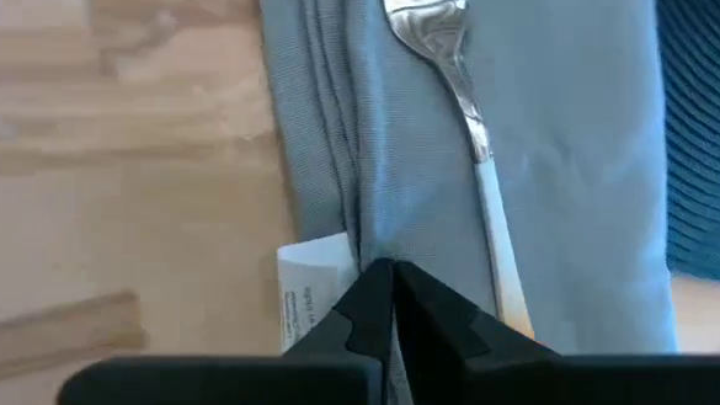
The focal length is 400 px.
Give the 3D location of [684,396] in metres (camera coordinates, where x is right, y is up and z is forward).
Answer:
(0.029, -0.017, 0.035)

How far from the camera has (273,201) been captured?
4.43 inches

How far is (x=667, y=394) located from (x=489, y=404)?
20 millimetres

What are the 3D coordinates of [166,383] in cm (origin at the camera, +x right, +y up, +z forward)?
(-1.7, -1.5, 3.3)

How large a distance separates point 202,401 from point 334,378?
0.038ft

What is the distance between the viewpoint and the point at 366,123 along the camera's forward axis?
11.3cm

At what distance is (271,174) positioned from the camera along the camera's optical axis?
0.369ft

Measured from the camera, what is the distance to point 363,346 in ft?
0.20

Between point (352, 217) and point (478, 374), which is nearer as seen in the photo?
point (478, 374)

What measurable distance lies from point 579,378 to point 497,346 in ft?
0.09

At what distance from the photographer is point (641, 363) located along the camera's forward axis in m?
0.04

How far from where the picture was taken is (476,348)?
6.0cm

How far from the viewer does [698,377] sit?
0.03 meters

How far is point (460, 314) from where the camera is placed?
0.07 metres

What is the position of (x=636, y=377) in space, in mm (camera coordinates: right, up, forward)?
(24, -15, 34)

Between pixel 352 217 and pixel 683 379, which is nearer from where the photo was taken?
pixel 683 379

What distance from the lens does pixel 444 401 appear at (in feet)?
0.21

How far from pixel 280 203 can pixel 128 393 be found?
8.1 centimetres

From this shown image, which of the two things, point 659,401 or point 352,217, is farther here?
point 352,217
